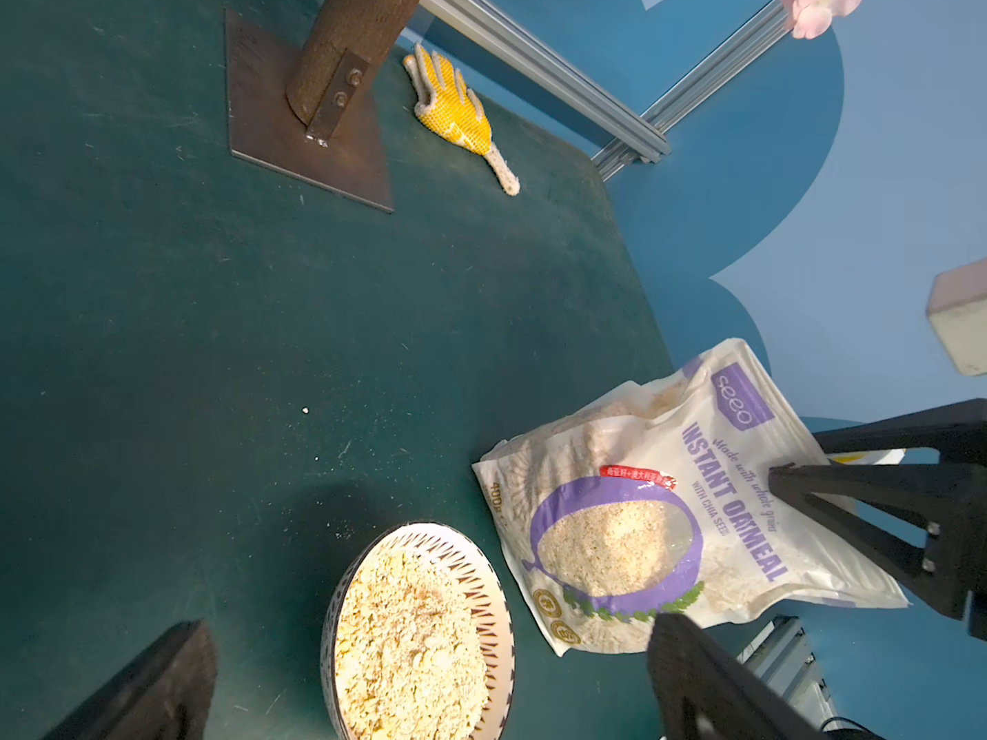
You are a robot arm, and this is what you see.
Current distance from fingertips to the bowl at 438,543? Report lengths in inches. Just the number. 6.8
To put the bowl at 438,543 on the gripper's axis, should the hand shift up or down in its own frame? down
